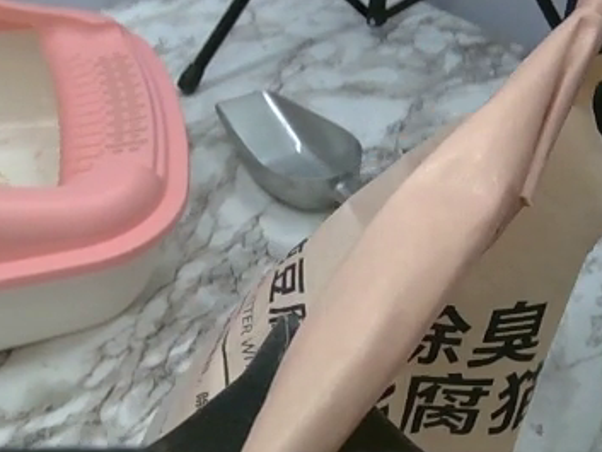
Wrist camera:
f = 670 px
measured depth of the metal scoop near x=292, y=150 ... 51.5cm
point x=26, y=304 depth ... 36.2cm
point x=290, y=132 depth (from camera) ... 53.2cm
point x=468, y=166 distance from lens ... 9.4cm
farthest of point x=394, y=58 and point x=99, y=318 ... point x=394, y=58
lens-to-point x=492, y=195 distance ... 9.2cm
